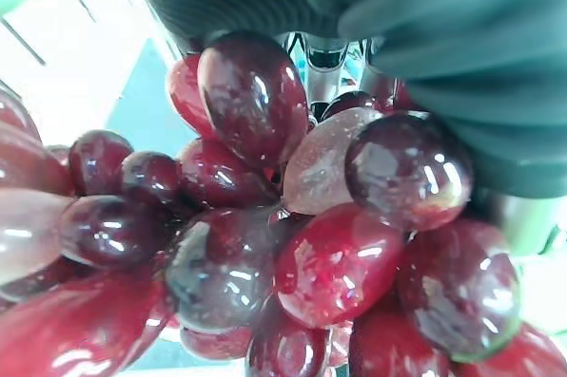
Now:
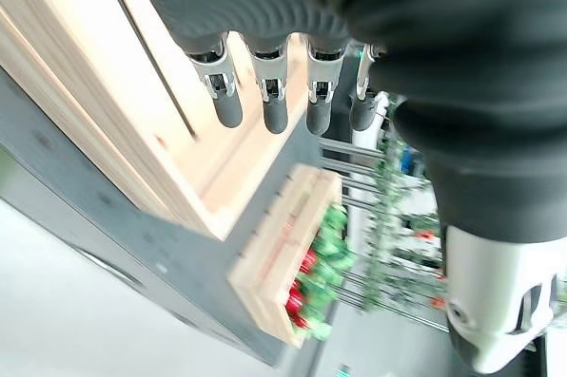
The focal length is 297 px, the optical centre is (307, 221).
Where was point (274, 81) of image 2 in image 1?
moved
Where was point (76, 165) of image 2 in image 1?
out of view
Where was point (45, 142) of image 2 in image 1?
out of view
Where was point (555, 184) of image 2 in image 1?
moved
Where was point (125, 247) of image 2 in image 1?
out of view
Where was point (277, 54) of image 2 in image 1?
moved
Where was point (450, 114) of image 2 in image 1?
on the gripper
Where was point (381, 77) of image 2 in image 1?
on the gripper
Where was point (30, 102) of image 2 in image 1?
out of view
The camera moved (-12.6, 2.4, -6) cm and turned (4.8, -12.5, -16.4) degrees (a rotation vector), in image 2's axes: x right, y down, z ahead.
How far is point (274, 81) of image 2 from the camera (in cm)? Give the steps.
In image 1: it moved, so can't triangulate
Depth ~ 14.8 cm
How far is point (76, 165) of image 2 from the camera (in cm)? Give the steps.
In image 1: out of view, so can't triangulate
Depth ~ 30.0 cm
